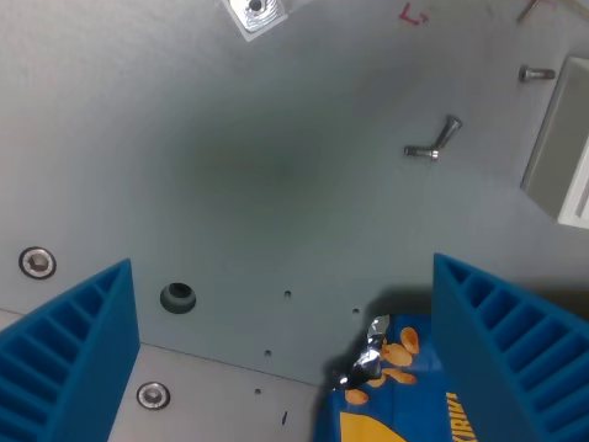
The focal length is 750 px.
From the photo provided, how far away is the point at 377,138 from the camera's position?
34.9 centimetres

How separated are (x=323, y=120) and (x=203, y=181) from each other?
0.209 ft

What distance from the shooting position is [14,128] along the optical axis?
1.118ft

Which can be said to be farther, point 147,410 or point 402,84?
point 147,410

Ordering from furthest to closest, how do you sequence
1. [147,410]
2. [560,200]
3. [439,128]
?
[147,410]
[439,128]
[560,200]

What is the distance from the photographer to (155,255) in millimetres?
370

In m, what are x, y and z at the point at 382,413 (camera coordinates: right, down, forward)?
(0.042, 0.092, 0.358)

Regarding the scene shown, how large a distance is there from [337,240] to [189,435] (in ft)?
0.471

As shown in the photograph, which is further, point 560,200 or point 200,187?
point 200,187

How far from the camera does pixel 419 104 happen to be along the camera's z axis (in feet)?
1.125

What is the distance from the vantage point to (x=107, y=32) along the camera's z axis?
325mm

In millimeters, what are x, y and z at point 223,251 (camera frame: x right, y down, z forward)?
(-35, 15, 370)

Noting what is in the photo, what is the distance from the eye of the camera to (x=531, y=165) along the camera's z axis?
0.354 meters

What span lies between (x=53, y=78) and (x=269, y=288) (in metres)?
0.144

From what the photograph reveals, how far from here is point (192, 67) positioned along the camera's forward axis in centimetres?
33.2

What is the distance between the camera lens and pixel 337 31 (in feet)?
1.076

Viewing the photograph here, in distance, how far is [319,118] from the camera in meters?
0.344

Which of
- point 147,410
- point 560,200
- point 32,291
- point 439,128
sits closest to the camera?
point 560,200

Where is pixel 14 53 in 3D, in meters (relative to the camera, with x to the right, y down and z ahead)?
(-0.122, -0.073, 0.327)

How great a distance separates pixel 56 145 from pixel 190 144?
6.2cm

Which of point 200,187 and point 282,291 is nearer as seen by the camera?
point 200,187

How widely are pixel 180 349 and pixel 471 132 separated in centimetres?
18.4
